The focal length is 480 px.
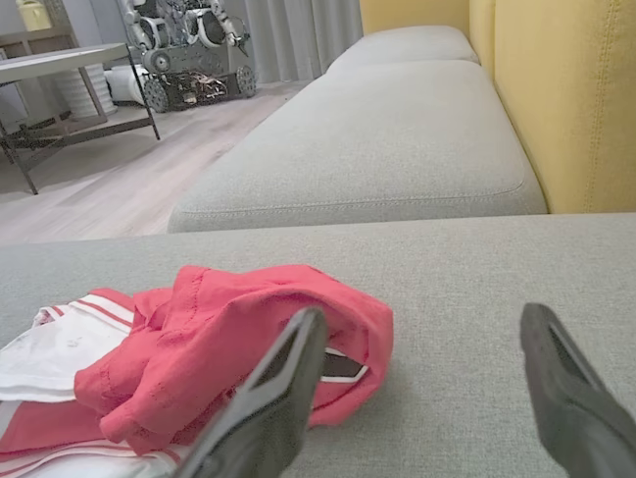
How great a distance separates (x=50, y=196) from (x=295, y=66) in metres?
2.31

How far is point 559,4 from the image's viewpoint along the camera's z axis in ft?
1.98

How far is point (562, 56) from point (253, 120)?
7.901 feet

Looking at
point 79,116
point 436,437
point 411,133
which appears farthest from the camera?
point 79,116

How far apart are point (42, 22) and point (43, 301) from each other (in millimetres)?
3186

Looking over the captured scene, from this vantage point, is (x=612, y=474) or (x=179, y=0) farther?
(x=179, y=0)

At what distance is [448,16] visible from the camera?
8.697 ft

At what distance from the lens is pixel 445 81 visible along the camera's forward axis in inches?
46.58

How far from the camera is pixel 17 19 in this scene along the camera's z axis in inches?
133.78

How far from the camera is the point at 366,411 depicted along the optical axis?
0.871 feet

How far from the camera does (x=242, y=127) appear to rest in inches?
108.76

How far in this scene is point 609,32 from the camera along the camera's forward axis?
0.48 metres

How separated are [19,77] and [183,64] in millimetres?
1531

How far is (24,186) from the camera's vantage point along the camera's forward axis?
230.8cm

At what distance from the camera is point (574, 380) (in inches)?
2.99

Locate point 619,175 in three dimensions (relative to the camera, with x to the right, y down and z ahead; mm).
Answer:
(355, -79, 524)

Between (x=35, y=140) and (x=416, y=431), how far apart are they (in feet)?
9.14

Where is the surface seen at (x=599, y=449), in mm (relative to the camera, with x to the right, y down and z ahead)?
(42, 32, 64)

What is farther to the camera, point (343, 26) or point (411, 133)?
point (343, 26)

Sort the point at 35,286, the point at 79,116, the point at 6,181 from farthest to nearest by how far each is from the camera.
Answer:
the point at 79,116, the point at 6,181, the point at 35,286

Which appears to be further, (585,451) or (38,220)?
(38,220)

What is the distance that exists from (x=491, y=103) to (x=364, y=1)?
2.10m

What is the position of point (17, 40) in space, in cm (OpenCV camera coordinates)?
(-151.1, -100.3, 285.6)
